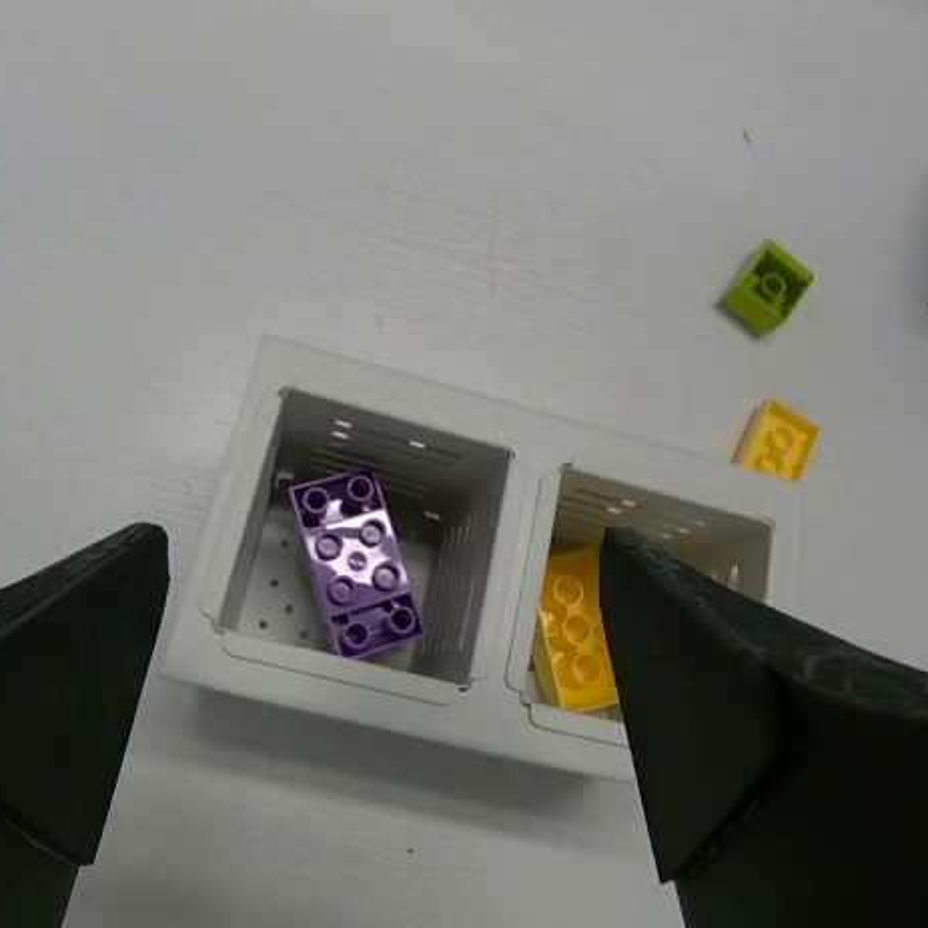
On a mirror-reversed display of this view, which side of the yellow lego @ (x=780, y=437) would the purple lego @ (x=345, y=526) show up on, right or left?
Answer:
Right
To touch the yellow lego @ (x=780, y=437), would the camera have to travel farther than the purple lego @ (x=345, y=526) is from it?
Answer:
Yes
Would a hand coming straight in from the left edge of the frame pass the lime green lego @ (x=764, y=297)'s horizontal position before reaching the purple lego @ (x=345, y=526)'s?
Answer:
No
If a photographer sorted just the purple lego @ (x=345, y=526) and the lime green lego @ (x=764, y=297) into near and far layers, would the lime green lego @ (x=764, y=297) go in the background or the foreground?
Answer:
The background
